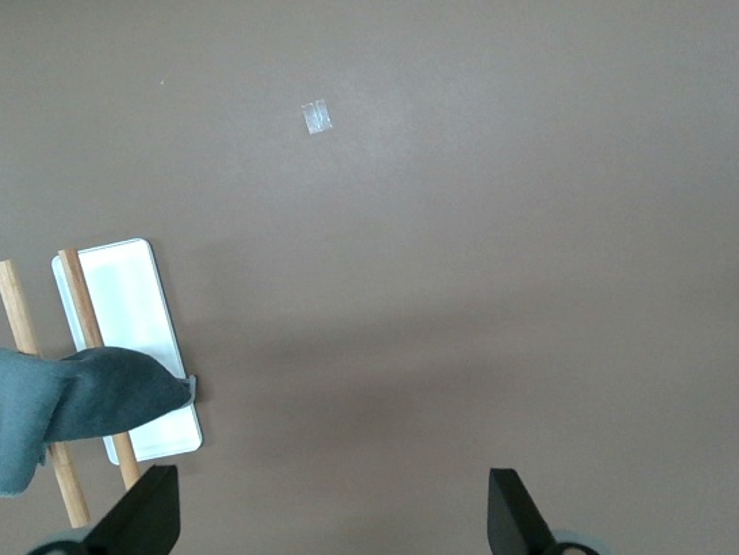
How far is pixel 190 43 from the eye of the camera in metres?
0.53

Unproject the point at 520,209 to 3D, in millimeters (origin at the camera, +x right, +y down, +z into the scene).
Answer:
(156, -70, 542)

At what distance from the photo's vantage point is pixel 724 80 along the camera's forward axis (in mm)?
520

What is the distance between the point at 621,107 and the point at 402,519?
50.0 centimetres

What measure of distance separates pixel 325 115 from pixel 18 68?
318mm

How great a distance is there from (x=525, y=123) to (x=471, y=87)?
66 millimetres

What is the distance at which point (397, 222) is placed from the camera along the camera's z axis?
546 millimetres

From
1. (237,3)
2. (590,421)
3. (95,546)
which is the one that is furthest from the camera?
(590,421)

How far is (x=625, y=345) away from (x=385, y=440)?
0.28 metres

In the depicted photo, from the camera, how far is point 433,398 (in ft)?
1.88

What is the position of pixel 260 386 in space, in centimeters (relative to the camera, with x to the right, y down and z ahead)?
(-11.9, 12.0, 57.4)

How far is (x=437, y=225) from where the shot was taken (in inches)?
21.49

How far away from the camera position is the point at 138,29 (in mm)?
524

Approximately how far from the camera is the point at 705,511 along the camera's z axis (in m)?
0.58

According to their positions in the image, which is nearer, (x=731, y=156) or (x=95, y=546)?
(x=95, y=546)

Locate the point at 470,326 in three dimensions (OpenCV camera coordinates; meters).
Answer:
(0.108, 0.053, 0.560)

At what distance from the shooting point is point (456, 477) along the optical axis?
0.58 meters

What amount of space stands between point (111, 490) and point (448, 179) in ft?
1.69

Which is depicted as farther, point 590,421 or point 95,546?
point 590,421

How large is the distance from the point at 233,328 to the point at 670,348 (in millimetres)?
471

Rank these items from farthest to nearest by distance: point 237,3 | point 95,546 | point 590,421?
point 590,421 > point 237,3 > point 95,546

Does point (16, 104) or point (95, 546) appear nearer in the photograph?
point (95, 546)

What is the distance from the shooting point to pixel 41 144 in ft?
1.78
